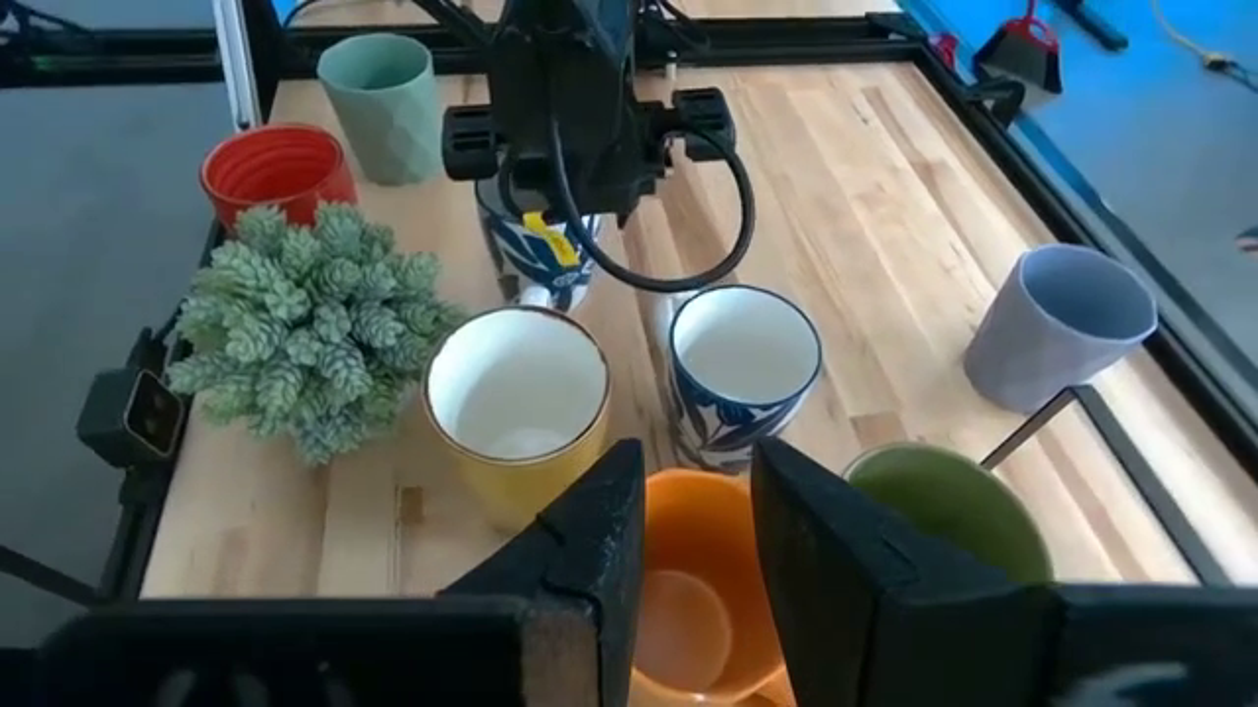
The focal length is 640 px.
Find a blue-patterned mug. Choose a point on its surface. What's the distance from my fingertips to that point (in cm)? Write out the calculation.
Where the fingertips would meet: pixel (703, 463), depth ≈ 10.9 cm
Blue-patterned mug: pixel (740, 336), depth ≈ 38.3 cm
Ahead = object depth - fingertip depth = 38.3 - 10.9 = 27.4 cm
Right of the fingertips ≈ 4.9 cm
Down from the fingertips ≈ -2.9 cm
Straight-line distance = sqrt(ahead^2 + right^2 + down^2) = sqrt(27.4^2 + 4.9^2 + (-2.9)^2) = 28.0 cm
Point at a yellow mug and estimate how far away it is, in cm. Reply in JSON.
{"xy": [517, 381], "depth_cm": 35.8}
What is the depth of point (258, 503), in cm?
38.8
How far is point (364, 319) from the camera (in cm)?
33.3
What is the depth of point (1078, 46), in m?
2.757
